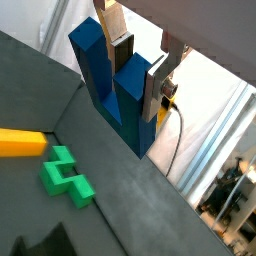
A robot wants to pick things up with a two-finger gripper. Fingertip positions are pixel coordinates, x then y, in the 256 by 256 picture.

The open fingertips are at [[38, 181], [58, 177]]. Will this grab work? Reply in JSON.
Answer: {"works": true}

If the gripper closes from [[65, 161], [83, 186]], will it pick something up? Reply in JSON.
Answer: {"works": false, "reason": "finger_hits_object"}

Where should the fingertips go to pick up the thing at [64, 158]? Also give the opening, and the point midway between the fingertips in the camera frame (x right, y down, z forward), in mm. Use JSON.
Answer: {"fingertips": [[61, 202], [65, 176]], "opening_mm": 76, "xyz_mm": [-161, 117, 411]}

